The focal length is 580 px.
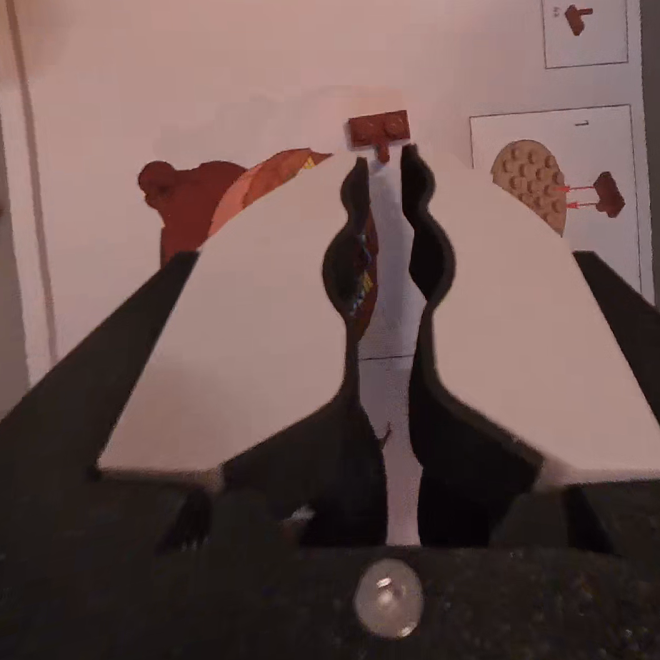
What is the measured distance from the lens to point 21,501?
70 millimetres

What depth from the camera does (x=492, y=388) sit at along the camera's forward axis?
74 millimetres

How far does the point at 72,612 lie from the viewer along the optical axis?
58 mm

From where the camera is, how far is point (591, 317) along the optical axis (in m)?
0.080

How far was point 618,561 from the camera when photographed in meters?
0.055

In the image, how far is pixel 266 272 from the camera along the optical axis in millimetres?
92

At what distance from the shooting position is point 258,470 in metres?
0.071

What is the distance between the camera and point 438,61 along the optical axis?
0.467 feet

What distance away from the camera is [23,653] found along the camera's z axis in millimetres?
56
